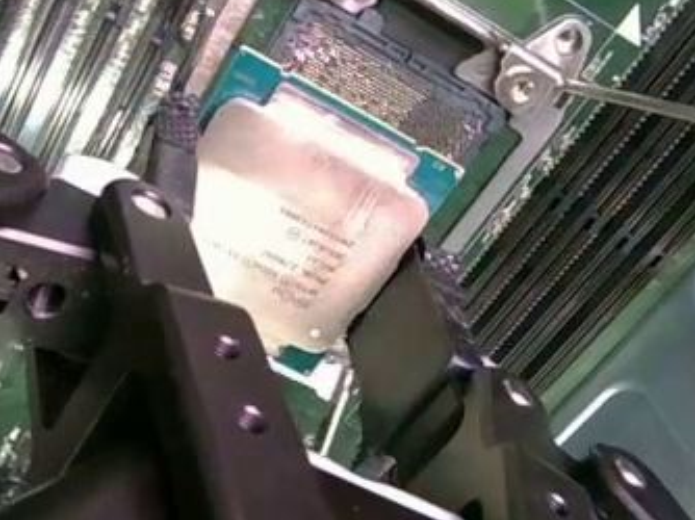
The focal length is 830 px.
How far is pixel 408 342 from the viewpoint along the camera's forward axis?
0.143m

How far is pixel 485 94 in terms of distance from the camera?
0.598ft

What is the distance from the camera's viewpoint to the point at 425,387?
13.2 cm

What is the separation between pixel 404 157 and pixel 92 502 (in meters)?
0.094

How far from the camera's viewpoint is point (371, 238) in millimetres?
150

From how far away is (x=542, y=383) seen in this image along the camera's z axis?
0.223 m

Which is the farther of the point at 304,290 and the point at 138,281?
the point at 304,290

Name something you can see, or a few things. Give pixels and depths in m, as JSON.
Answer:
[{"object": "cpu", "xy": [306, 206], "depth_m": 0.145}]

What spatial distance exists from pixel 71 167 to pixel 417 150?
6.1 cm

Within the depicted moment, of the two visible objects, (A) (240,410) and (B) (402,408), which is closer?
(A) (240,410)

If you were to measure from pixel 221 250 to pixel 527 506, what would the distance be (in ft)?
0.243

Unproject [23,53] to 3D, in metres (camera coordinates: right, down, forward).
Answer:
(-0.066, -0.042, 0.162)

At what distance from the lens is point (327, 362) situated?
21.1cm

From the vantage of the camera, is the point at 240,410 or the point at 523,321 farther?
the point at 523,321

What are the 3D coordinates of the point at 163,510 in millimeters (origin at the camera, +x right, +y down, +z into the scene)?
(-16, 22, 70)

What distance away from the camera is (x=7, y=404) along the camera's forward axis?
210 mm

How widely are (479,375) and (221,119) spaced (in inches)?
2.28

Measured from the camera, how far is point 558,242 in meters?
0.201
